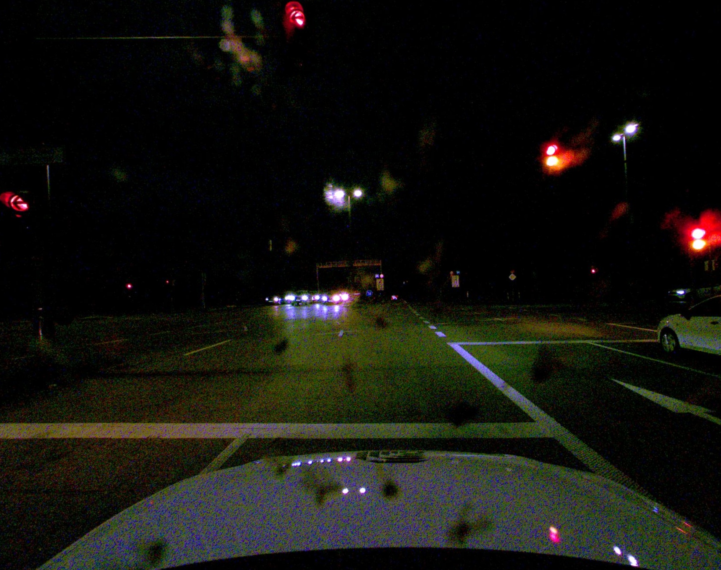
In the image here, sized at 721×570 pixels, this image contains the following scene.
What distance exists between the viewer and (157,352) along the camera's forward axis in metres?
11.5

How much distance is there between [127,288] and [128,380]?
45.1m

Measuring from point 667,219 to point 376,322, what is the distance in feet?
156

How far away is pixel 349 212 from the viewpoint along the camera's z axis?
42.7 meters

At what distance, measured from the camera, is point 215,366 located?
900 centimetres

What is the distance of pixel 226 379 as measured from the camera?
7.68m

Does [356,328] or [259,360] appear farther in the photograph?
[356,328]

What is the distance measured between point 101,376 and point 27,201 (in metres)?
3.33

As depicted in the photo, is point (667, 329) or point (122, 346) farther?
point (122, 346)

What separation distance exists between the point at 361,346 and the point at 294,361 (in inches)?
115

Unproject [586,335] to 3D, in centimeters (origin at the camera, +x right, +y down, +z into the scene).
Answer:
(709, 157, 1295)

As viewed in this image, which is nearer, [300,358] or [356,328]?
[300,358]

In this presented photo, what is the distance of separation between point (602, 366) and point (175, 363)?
29.1ft

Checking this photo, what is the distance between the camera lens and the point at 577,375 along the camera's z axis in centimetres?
716

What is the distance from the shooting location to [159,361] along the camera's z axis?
391 inches

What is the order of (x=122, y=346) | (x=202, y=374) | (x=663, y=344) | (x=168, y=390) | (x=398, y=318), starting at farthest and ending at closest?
(x=398, y=318) > (x=122, y=346) > (x=663, y=344) > (x=202, y=374) > (x=168, y=390)

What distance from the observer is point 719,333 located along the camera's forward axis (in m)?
7.68

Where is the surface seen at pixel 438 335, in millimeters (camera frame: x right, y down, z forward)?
(2633, 1658, 14149)

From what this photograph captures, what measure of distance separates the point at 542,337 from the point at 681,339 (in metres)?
4.24

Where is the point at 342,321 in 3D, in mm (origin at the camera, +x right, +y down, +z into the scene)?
(-871, 1859, 21921)

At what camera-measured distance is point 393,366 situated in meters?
8.49

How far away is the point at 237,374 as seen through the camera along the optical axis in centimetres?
812

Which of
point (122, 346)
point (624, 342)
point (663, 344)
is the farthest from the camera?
point (122, 346)
